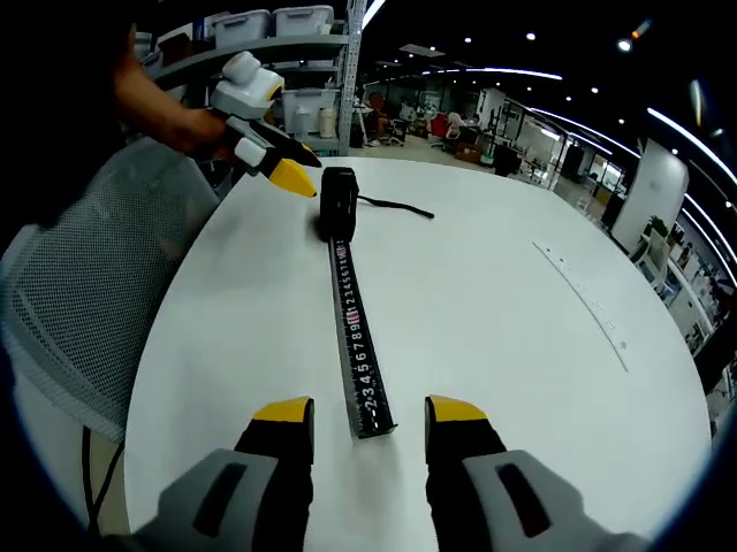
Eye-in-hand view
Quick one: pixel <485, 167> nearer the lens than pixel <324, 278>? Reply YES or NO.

NO

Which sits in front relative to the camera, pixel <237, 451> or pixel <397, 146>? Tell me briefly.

Between pixel <237, 451> and pixel <397, 146>, the one that comes first in depth is pixel <237, 451>.

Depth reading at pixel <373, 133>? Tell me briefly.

The camera is separated from pixel <373, 133> by 3.74m.

